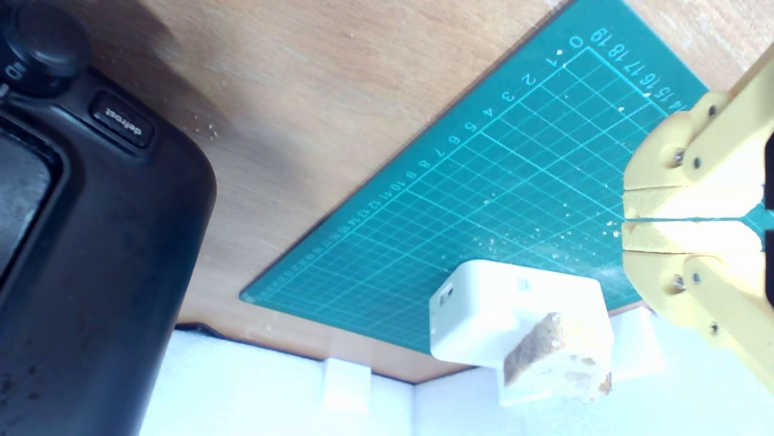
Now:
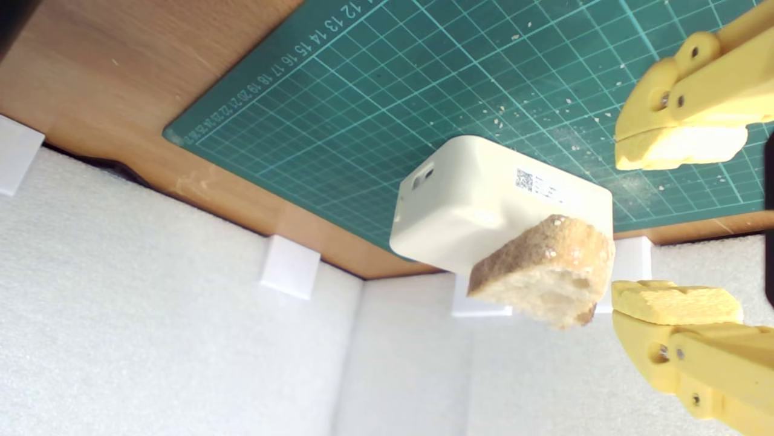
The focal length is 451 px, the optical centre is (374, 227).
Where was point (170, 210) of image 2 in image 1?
[242, 354]
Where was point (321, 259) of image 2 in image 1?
[372, 372]
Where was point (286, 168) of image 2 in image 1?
[336, 304]
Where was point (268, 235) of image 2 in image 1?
[323, 359]
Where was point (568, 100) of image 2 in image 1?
[537, 229]
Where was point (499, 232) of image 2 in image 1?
[516, 330]
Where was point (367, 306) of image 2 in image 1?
[421, 408]
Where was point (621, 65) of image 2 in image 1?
[565, 204]
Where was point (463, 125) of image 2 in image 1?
[467, 254]
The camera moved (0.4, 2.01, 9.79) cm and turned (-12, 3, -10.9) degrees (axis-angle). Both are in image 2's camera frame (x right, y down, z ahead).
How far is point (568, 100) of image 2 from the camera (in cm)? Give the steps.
In image 1: (537, 229)
Lens distortion: small
Without the rotation = (537, 229) rotated by (12, -3, 10.9) degrees = (519, 163)
Disparity in y = 163 - 100 = 63 px
Pixels from centre = 163 - 227 = -64 px
Depth = (focal length * move down - pixels from centre * move ahead) / disparity = (451 * 2.01 - (-64) * 9.79) / 63 = (906.51 - (-626.56)) / 63 = 1533.07 / 63 = 24.3 cm
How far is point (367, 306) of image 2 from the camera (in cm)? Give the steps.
In image 1: (421, 408)
Lens distortion: small
Without the rotation = (421, 408) rotated by (12, -3, 10.9) degrees = (371, 309)
Disparity in x = 371 - 367 = 4 px, too small to triangulate
Estimated depth ≈ 63.4 cm
